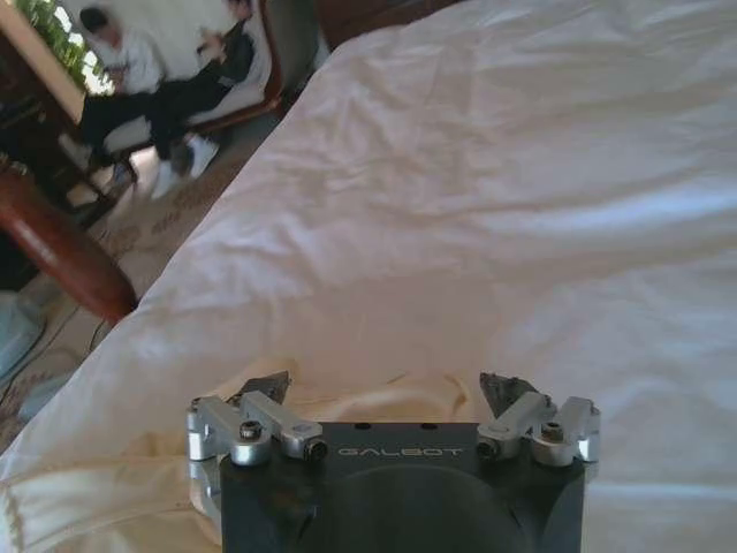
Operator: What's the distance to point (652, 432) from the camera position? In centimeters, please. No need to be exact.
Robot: 29 cm.
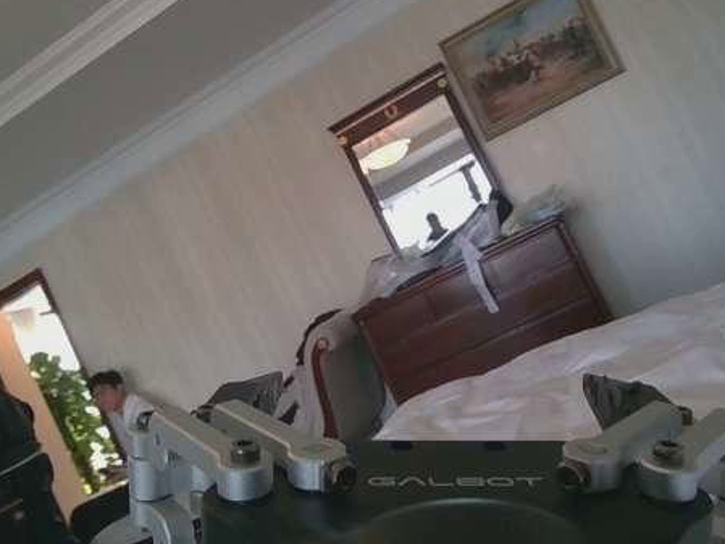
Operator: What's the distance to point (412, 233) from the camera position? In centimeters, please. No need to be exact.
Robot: 354 cm.
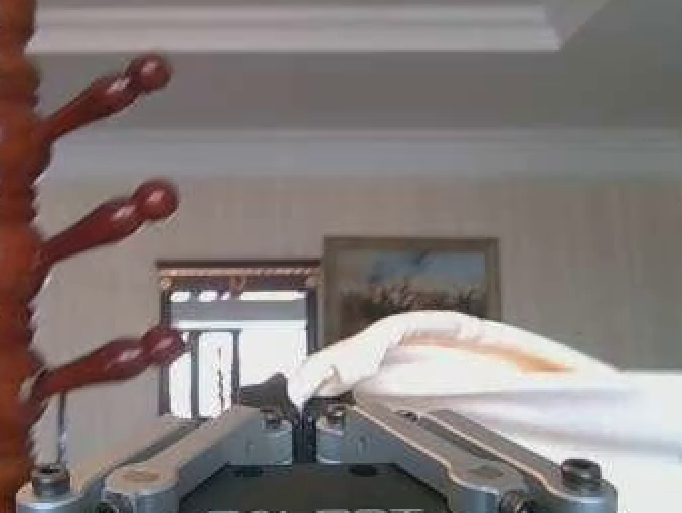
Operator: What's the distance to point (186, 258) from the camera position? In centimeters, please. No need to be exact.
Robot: 363 cm.
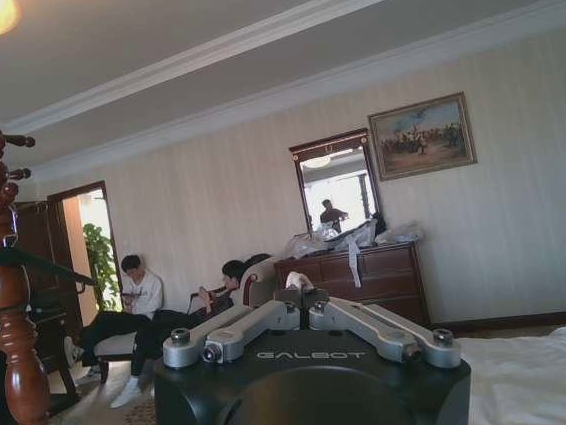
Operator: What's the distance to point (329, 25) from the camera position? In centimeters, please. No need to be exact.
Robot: 271 cm.
